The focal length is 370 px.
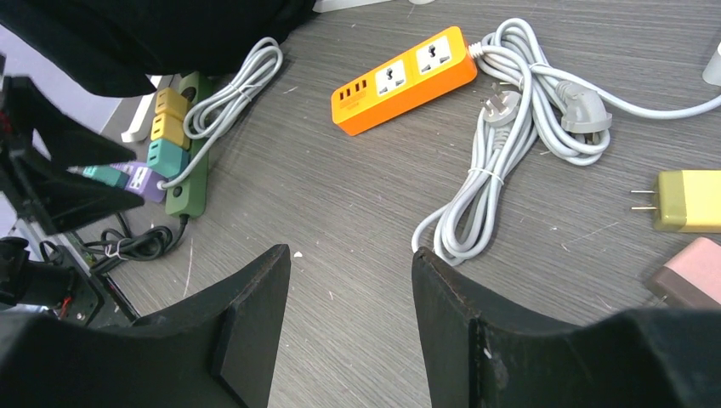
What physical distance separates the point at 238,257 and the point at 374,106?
243mm

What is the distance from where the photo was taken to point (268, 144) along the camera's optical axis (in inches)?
19.56

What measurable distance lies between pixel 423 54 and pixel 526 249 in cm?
21.3

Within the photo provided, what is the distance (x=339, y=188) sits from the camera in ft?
1.375

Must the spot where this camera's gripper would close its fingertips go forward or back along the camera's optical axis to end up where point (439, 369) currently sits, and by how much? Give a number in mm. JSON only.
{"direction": "back", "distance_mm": 51}

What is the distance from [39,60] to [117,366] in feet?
2.920

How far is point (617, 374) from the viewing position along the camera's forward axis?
36mm

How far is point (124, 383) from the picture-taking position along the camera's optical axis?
50 millimetres

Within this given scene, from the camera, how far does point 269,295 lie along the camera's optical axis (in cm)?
11.4

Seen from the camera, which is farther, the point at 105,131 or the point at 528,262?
the point at 105,131

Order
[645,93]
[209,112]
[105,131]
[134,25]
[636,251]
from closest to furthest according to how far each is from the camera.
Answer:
[636,251] → [645,93] → [134,25] → [209,112] → [105,131]

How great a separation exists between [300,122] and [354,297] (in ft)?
0.801

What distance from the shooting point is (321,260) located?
0.398 m

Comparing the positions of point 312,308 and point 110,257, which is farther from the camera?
point 110,257

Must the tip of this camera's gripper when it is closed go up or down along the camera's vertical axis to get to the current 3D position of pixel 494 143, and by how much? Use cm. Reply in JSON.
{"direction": "up", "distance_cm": 7.7}

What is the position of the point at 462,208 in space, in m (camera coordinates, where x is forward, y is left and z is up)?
(0.319, -0.092, 0.000)

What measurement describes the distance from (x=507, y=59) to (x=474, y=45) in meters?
0.036

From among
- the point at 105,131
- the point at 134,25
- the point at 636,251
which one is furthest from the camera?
the point at 105,131

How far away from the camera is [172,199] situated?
504 millimetres

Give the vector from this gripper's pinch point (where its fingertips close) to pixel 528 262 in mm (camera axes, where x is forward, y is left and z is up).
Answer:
(157, -147, -27)

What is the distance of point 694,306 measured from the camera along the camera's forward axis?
23.1 centimetres

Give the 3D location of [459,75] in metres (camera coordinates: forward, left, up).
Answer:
(0.358, -0.101, 0.130)

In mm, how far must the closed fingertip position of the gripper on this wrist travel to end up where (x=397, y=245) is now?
220

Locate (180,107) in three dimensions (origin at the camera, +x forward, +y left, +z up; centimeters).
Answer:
(52.4, 25.1, 14.5)

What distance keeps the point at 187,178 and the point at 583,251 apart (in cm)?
46.9

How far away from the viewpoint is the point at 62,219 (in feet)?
1.108

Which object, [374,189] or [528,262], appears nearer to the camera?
[528,262]
